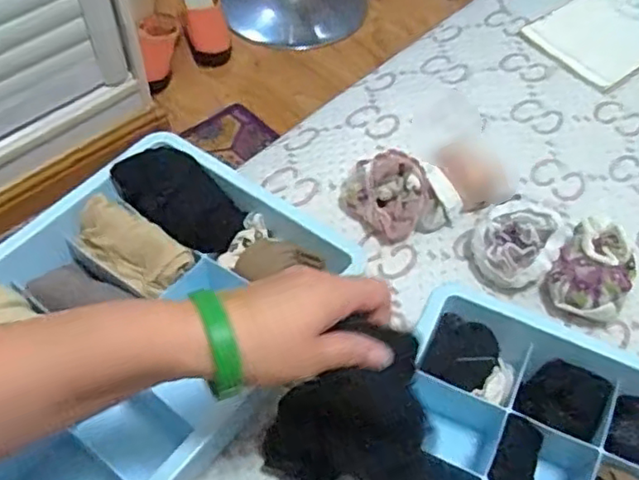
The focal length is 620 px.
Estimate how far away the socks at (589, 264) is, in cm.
54.8
